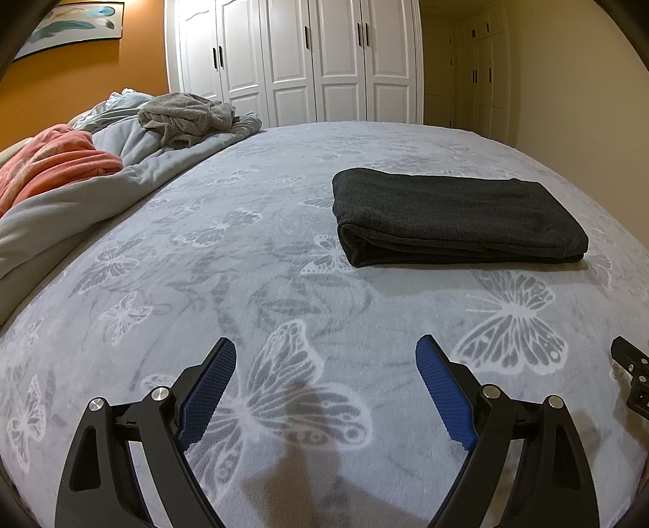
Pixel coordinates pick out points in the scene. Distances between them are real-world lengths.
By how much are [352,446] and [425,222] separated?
17.7 cm

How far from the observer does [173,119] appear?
0.89m

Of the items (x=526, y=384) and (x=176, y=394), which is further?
(x=526, y=384)

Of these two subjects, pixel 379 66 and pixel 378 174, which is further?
pixel 379 66

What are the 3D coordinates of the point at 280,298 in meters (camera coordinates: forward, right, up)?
(0.200, -0.034, -0.027)

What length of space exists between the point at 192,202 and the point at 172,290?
0.896ft

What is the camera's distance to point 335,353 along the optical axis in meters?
0.15

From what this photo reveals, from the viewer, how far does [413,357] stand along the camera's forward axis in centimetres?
14.7

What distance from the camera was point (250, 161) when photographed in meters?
0.65

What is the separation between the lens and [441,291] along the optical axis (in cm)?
19.2

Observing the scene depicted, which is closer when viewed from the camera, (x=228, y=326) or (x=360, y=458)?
(x=360, y=458)

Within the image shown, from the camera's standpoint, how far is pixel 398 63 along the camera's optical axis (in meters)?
1.52

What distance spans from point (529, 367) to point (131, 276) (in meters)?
0.40

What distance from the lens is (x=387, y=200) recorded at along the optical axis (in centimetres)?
25.1

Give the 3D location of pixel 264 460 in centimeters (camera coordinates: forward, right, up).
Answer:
(10.0, -3.1, -10.0)

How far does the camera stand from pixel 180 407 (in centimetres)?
6.1

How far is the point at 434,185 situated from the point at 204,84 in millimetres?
2515

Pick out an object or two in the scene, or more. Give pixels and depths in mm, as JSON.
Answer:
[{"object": "butterfly blanket", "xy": [252, 284], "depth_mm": 216}]
